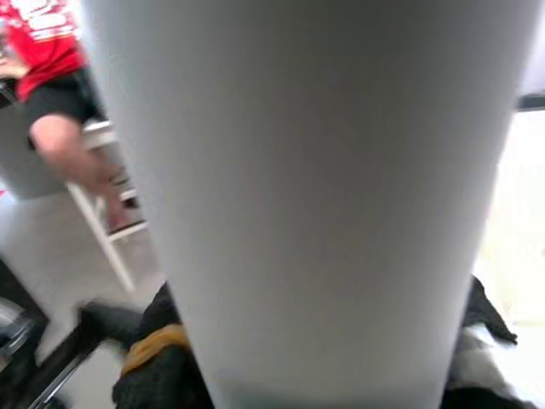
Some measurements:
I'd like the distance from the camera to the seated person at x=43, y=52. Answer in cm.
Its depth is about 94.2 cm.
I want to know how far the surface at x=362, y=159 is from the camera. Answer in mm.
That's 43 mm.
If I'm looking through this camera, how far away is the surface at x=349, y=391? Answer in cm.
I'd say 6.2 cm.
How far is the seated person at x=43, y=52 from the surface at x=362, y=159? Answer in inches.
About 46.2 in.
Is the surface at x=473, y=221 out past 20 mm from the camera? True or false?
true
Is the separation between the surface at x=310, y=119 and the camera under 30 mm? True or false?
false
